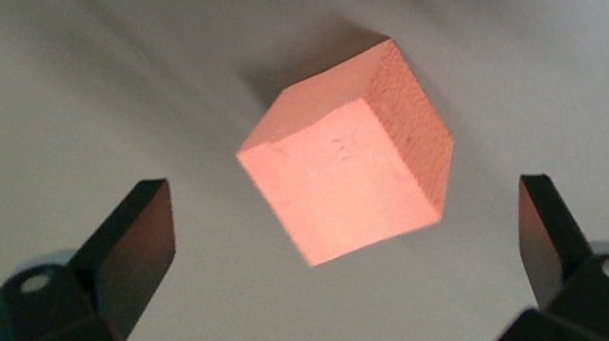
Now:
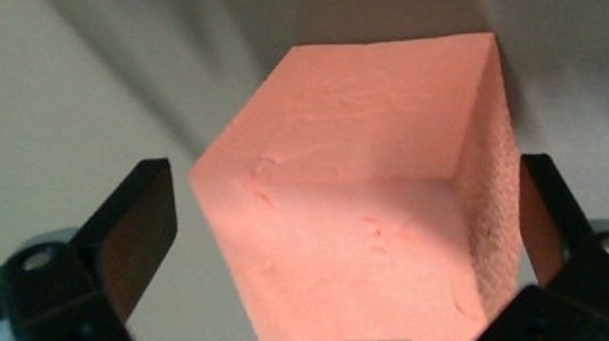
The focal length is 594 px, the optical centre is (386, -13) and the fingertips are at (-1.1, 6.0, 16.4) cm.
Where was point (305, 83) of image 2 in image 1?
[293, 102]
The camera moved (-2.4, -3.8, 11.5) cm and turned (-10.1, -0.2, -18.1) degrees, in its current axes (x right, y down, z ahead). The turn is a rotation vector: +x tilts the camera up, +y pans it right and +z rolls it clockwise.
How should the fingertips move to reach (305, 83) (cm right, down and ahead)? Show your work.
Same point in image 1: (293, 102)
Lens distortion: small
With the camera's turn undone = (293, 102) rotated by (10.1, 0.2, 18.1) degrees = (282, -36)
Shift in y = -36 − 83 = -119 px
Pixels from centre = -36 − (-13) = -23 px
Depth = (focal length × move down − pixels from centre × move ahead) ÷ shift = (594 × (-3.8) − (-23) × 11.5) ÷ (-119) = (-2257.2 − (-264.5)) ÷ (-119) = -1992.7 ÷ (-119) = 16.7 cm
Right of the camera = (x − centre x) × depth ÷ focal length = (305 − 386) × 16.7 ÷ 594 = -2.3 cm
Down from the camera = (y − centre y) × depth ÷ focal length = (83 − (-13)) × 16.7 ÷ 594 = 2.7 cm
Offset = (right, down, depth) − fingertips = (-2.3, 2.7, 16.7) − (-1.1, 6.0, 16.4) = (-1.2, -3.3, 0.3) cm
Would closing now pinch that exact spot? no
